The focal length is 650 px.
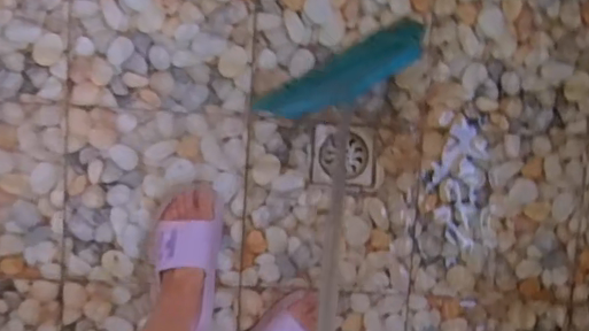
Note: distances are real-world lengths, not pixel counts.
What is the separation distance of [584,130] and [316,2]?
1.812 feet

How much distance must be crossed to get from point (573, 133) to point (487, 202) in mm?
206

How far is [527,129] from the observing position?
3.884 feet

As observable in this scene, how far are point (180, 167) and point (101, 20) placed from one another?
287mm

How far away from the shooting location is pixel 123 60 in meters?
1.160

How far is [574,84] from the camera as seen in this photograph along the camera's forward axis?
116.7 cm

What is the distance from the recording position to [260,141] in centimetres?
117.8

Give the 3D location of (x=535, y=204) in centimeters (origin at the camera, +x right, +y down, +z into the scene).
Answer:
(45.8, 7.3, 121.0)

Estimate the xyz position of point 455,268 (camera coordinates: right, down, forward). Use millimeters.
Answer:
(306, 196, 1225)

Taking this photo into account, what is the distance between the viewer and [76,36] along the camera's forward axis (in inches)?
45.34

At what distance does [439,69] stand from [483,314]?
47.9 cm

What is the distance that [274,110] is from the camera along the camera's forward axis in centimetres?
117.6

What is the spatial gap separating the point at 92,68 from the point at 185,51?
16.3cm

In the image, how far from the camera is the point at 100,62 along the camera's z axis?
1161 mm

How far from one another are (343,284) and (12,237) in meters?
0.598

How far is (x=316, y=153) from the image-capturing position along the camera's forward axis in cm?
118.4

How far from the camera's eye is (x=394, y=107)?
3.828ft

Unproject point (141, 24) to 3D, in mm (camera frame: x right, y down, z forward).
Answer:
(-264, -245, 1153)
